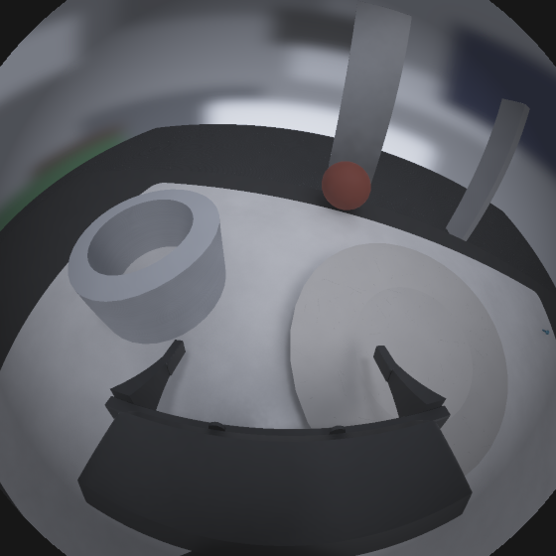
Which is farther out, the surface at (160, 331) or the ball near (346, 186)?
The ball near (346, 186)
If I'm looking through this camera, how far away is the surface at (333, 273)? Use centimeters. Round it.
15 centimeters
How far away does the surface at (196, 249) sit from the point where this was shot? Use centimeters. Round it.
11 centimeters
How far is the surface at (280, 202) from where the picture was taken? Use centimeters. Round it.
24 centimeters
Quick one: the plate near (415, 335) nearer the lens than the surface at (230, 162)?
Yes
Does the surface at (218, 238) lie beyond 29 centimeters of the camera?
No
